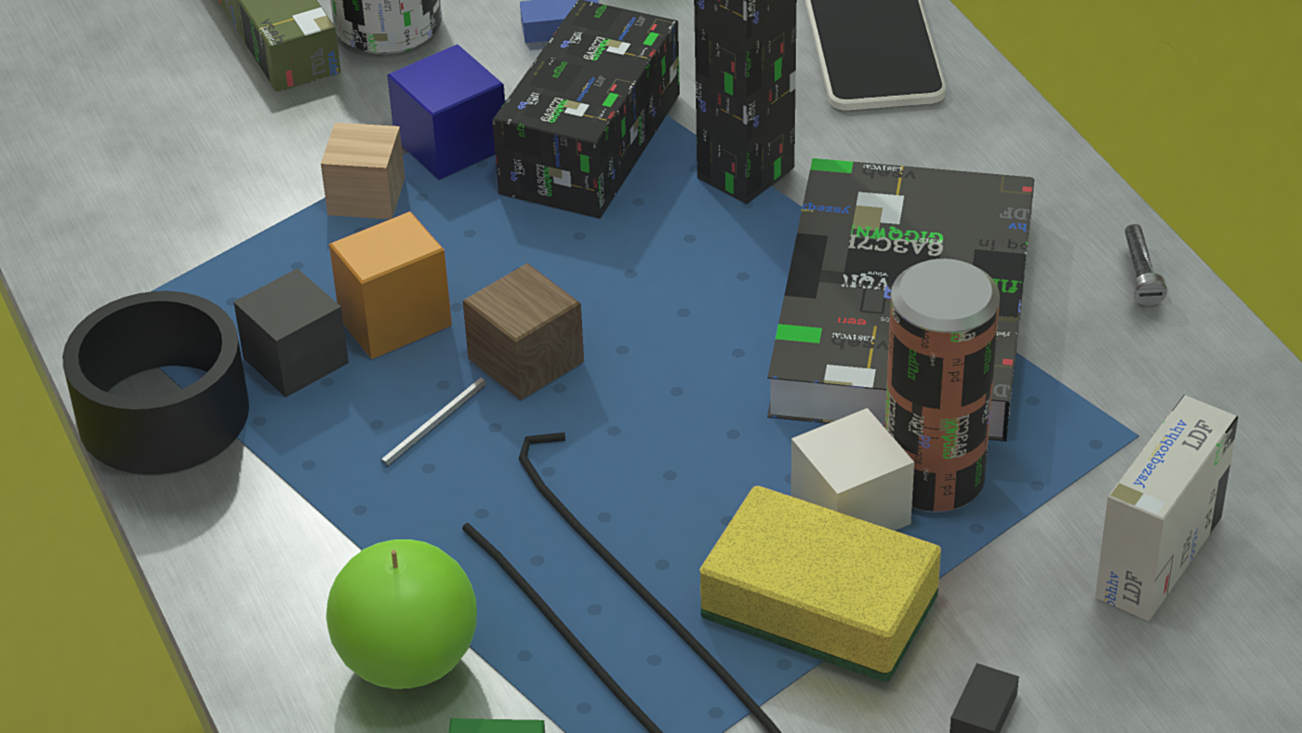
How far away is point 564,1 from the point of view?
173.1cm

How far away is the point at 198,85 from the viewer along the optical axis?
1.70 m

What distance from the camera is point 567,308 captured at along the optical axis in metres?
1.47

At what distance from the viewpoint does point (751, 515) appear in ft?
4.49

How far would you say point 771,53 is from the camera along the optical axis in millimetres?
1548

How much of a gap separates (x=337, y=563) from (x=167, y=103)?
411 millimetres

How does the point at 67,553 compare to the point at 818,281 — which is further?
the point at 67,553

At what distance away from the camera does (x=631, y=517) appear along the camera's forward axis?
1.42m

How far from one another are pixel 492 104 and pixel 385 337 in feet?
0.60

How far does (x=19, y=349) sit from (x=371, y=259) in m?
1.07

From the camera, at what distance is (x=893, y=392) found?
1375 mm

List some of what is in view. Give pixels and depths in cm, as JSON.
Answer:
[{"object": "can", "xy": [942, 378], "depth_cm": 134.7}, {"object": "box", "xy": [587, 108], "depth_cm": 158.1}]

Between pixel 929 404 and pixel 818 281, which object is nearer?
pixel 929 404

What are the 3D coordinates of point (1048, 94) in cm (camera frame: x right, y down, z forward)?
(39.2, -26.8, 270.4)

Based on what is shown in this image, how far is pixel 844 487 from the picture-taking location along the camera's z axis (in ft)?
4.49

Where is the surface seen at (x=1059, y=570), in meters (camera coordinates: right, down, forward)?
(0.206, 0.103, 1.387)

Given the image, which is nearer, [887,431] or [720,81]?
[887,431]

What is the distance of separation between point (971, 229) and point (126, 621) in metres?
0.96
